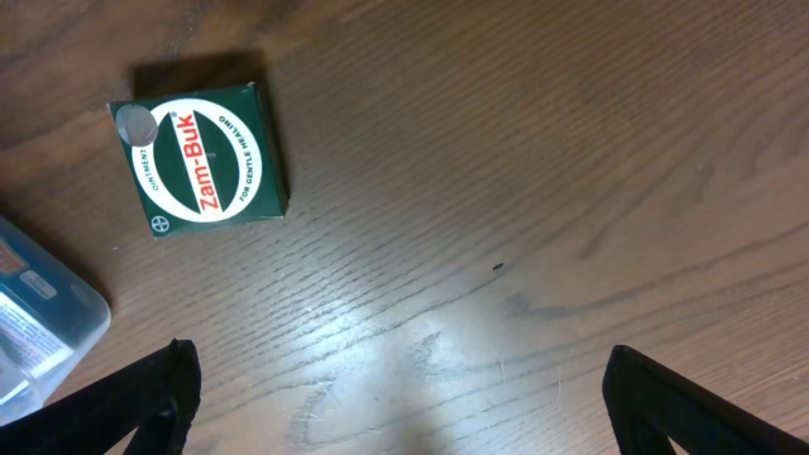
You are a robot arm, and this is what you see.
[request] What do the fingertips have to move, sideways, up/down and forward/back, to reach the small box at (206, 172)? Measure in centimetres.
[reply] 8.7 left, 1.7 up and 10.2 forward
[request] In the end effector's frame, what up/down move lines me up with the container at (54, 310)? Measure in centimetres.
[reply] 5.1 down
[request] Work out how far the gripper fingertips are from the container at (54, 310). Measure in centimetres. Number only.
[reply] 20.3
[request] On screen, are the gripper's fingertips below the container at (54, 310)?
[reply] yes
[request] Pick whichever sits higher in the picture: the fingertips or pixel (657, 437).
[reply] the fingertips
